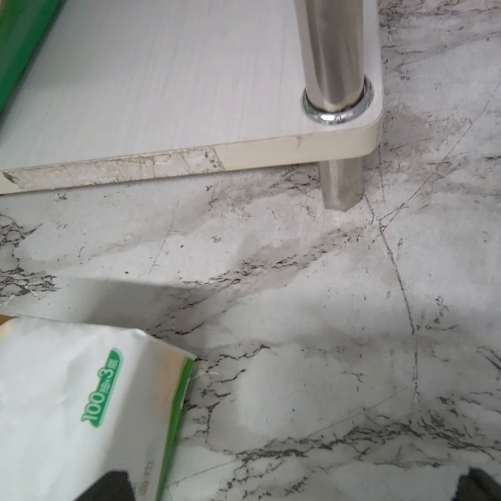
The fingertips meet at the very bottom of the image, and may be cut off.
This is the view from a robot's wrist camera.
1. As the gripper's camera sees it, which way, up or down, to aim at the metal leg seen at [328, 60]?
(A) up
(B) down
A
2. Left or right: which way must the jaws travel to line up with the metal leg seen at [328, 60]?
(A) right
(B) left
A
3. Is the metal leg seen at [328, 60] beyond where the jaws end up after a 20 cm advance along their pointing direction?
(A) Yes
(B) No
B
